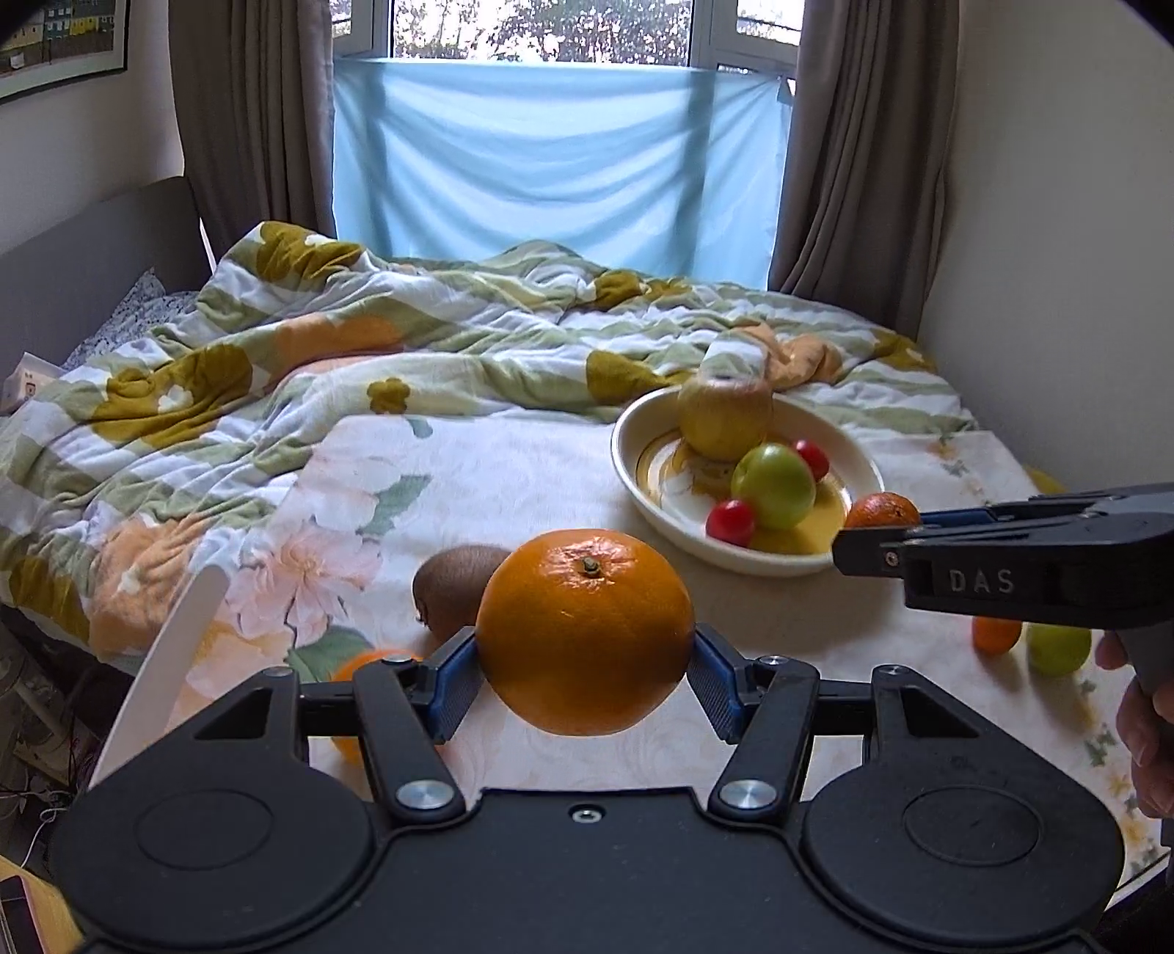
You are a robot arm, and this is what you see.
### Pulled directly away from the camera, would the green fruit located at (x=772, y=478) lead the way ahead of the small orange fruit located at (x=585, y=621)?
Yes

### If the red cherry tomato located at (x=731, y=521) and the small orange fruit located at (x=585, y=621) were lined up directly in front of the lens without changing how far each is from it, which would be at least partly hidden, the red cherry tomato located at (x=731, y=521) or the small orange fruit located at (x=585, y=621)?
The red cherry tomato

